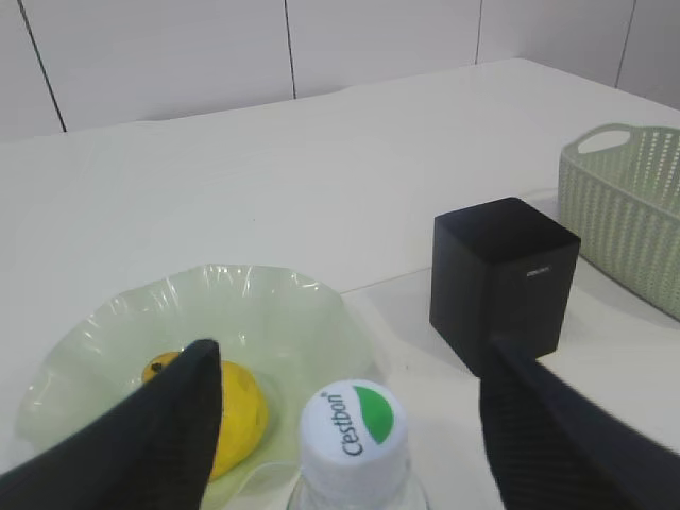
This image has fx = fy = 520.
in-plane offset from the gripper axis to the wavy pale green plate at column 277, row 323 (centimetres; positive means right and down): -5, 14
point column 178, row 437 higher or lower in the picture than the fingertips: lower
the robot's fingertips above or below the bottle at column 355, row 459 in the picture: above
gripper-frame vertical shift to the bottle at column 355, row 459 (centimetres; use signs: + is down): 3
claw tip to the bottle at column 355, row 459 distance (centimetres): 3
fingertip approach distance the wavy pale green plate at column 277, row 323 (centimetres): 26
